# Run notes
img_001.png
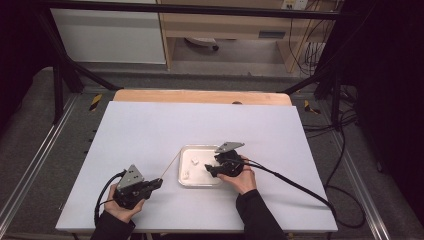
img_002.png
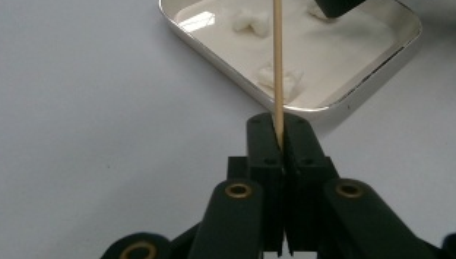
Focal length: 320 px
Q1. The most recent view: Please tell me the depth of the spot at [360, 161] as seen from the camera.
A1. 0.171 meters

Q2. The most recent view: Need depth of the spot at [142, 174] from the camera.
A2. 0.163 meters

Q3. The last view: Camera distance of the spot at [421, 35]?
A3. 0.242 meters

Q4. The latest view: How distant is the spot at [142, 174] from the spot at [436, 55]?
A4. 0.224 meters

